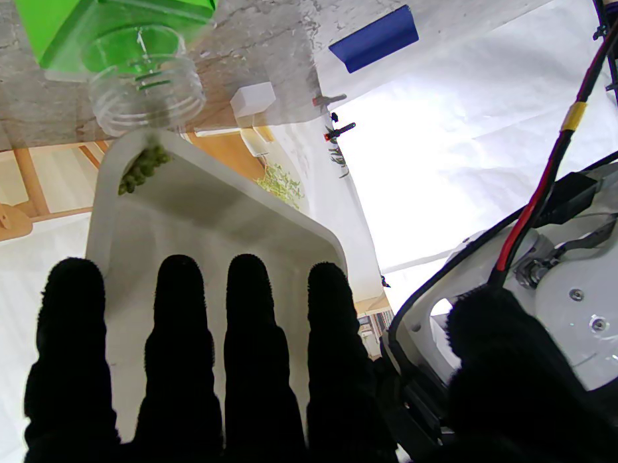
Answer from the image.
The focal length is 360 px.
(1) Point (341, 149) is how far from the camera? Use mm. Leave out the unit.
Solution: 1156
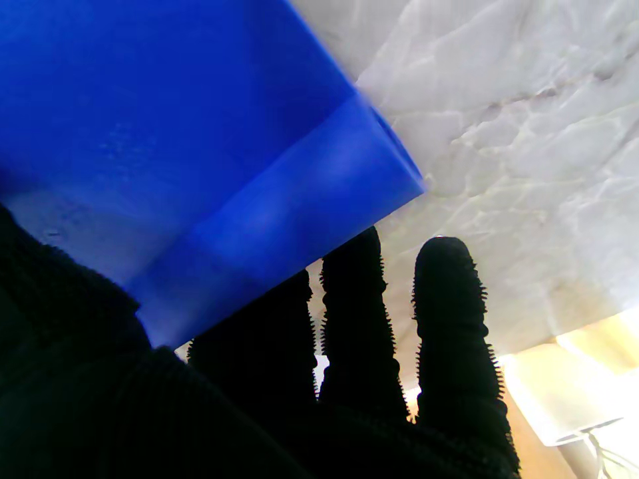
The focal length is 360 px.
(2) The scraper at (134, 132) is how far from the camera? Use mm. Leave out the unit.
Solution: 78
